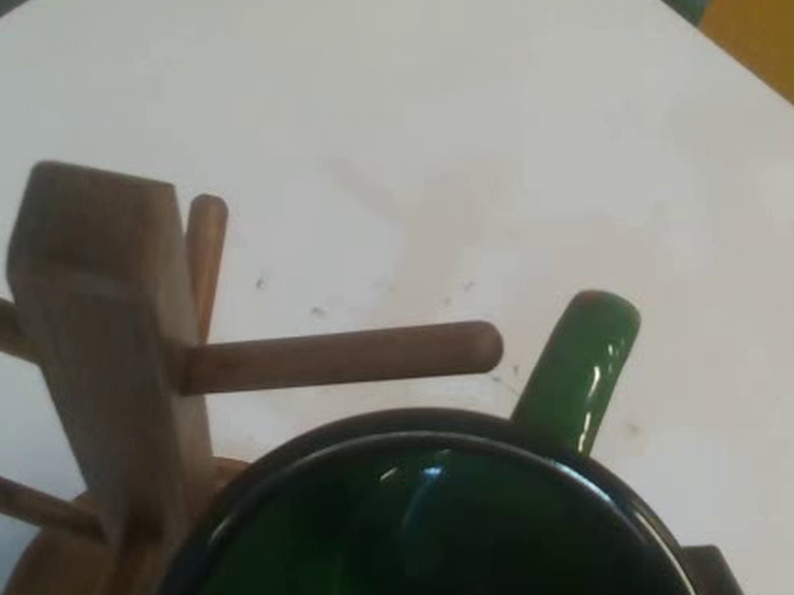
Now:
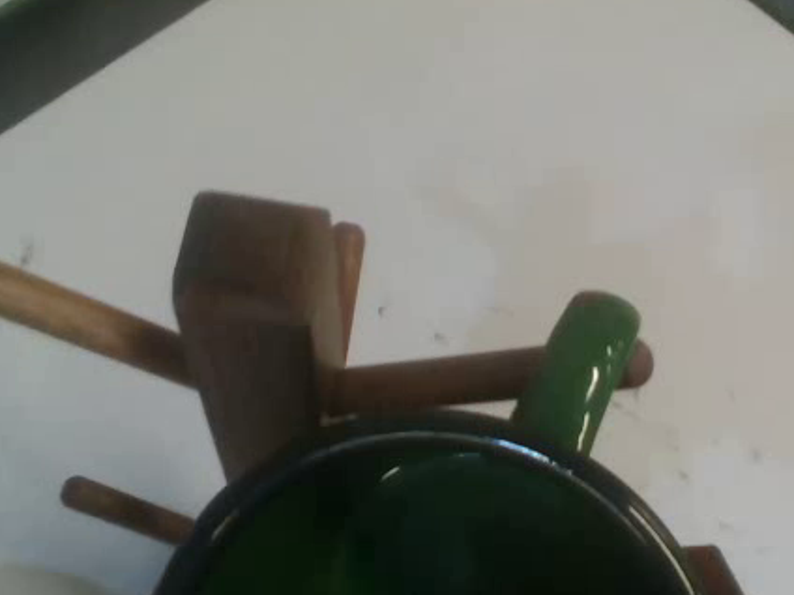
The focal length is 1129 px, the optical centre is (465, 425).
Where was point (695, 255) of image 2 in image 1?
[576, 232]
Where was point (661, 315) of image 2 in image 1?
[542, 291]
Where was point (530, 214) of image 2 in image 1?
[412, 189]
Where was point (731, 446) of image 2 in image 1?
[607, 420]
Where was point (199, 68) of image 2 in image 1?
[72, 35]
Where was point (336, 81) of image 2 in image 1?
[214, 51]
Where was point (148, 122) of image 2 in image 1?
[17, 89]
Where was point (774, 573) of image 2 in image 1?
hidden
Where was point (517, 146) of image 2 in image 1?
[400, 121]
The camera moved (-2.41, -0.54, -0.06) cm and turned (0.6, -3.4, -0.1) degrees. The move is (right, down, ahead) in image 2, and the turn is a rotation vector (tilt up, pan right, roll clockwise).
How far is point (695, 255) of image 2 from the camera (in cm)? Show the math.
In image 1: (576, 232)
Lens distortion: small
Without the rotation = (576, 232) rotated by (-0.6, 3.4, 0.1) degrees = (644, 243)
Parallax in x = 644 - 695 = -51 px
Pixels from centre = 644 - 465 = 179 px
Depth = (focal length * move right - pixels from centre * move ahead) / parallax = (1129 * (-2.41) - 179 * (-0.06)) / (-51) = (-2720.89 - (-10.74)) / (-51) = -2710.15 / (-51) = 53.1 cm
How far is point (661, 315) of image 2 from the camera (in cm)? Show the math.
In image 1: (542, 291)
Lens distortion: small
Without the rotation = (542, 291) rotated by (-0.6, 3.4, 0.1) degrees = (610, 302)
Parallax in x = 610 - 661 = -51 px
Pixels from centre = 610 - 465 = 145 px
Depth = (focal length * move right - pixels from centre * move ahead) / parallax = (1129 * (-2.41) - 145 * (-0.06)) / (-51) = (-2720.89 - (-8.7)) / (-51) = -2712.19 / (-51) = 53.2 cm
